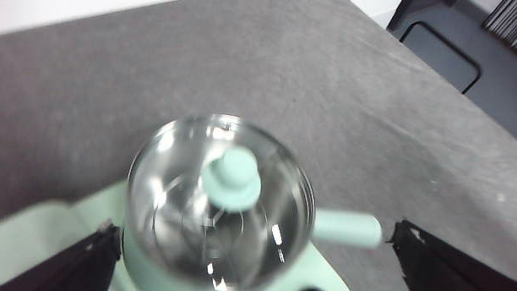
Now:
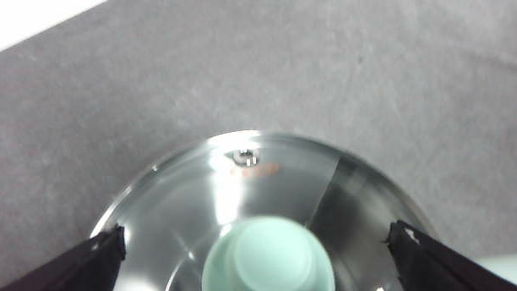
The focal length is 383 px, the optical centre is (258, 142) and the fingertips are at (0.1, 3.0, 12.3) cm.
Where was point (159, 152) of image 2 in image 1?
[145, 130]
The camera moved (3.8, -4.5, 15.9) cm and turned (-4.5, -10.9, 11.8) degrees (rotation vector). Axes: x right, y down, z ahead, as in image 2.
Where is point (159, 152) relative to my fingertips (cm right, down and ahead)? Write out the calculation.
Match in image 1: (145, 130)
Lens distortion: small
With the camera's turn undone = (145, 130) rotated by (4.5, 10.9, -11.8) degrees = (217, 116)
Parallax in x = 217 - 159 = 58 px
Pixels from centre = 217 - 258 = -41 px
Depth = (focal length × move right - pixels from centre × move ahead) / parallax = (383 × 3.8 - (-41) × 15.9) / 58 = (1455.4 - (-651.9)) / 58 = 2107.3 / 58 = 36.3 cm
Right of the camera = (x - centre x) × depth / focal length = (159 - 258) × 36.3 / 383 = -9.4 cm
Down from the camera = (y - centre y) × depth / focal length = (152 - 142) × 36.3 / 383 = 0.9 cm
Offset = (right, down, depth) - fingertips = (-9.4, 0.9, 36.3) - (0.1, 3.0, 12.3) = (-9.5, -2.1, 24.0) cm
Would the fingertips close on that exact spot? no
